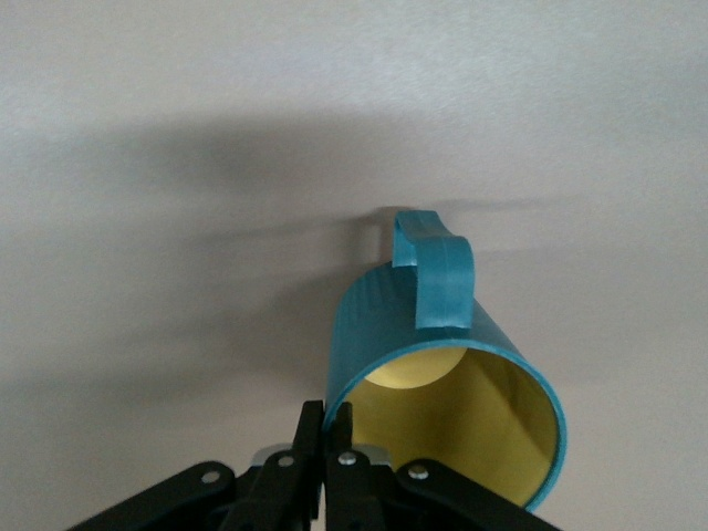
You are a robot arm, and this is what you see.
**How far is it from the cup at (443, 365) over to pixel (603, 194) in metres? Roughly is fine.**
My estimate is 0.11 m.

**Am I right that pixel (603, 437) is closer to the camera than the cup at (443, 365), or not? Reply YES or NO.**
NO.

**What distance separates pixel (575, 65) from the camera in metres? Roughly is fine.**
I'd estimate 0.18 m.

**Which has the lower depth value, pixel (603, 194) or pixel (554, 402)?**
Pixel (554, 402), by the look of it.

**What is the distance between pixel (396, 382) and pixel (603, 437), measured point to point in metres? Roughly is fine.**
Looks like 0.14 m.

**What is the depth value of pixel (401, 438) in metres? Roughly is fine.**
I'd estimate 0.19 m.

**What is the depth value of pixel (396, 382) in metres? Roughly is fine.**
Around 0.22 m.

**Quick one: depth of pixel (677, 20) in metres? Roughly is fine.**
It's about 0.18 m away.

